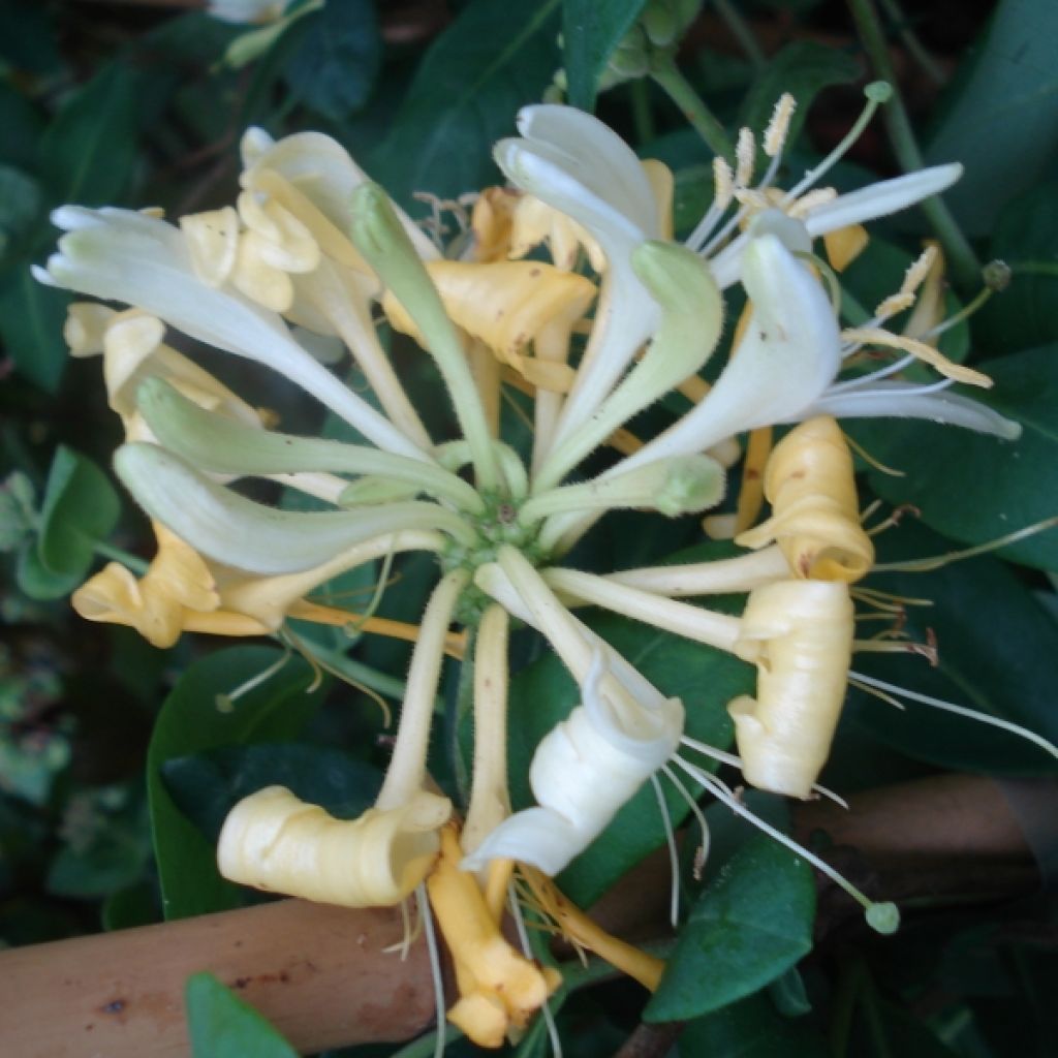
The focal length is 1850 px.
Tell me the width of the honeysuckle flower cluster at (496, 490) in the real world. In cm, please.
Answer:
7.9 cm.
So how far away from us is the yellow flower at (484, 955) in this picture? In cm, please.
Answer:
15.0 cm.
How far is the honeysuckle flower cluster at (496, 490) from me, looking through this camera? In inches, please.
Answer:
6.6 in.
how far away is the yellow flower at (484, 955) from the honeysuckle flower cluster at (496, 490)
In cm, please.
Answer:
4.2 cm.
